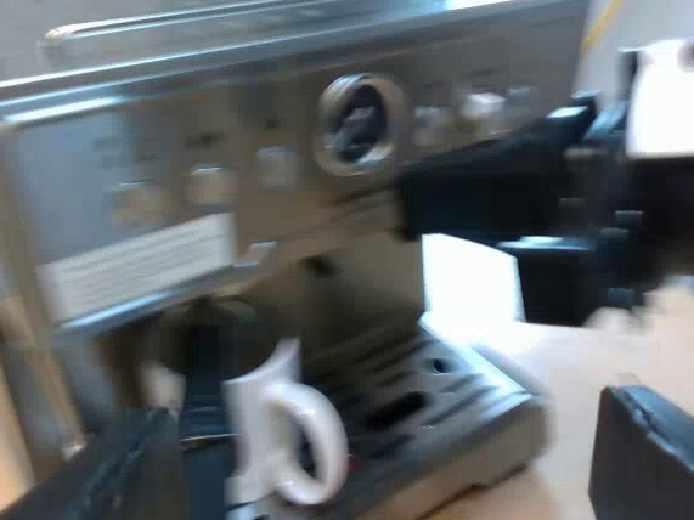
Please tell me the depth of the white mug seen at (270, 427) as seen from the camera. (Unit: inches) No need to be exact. 16 inches
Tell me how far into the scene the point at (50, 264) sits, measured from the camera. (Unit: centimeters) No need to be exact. 26 centimeters
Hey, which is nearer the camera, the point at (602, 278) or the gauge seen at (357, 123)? The point at (602, 278)
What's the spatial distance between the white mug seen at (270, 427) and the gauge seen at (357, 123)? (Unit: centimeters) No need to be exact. 17 centimeters
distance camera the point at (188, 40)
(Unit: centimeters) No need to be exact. 26 centimeters
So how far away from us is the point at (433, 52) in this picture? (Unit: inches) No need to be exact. 13 inches
